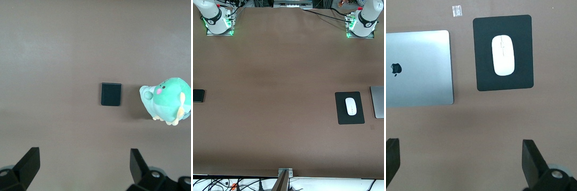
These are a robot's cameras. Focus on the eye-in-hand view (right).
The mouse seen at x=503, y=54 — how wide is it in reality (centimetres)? Around 5.9 centimetres.
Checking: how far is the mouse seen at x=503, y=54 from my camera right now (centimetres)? Around 57.4 centimetres.
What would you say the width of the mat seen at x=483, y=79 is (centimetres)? Around 16.1 centimetres.
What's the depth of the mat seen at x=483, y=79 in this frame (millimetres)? Around 597 millimetres.
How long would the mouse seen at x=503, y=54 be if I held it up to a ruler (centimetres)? Around 11.3 centimetres.
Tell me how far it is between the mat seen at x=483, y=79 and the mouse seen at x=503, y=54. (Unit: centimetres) Around 9.2 centimetres.
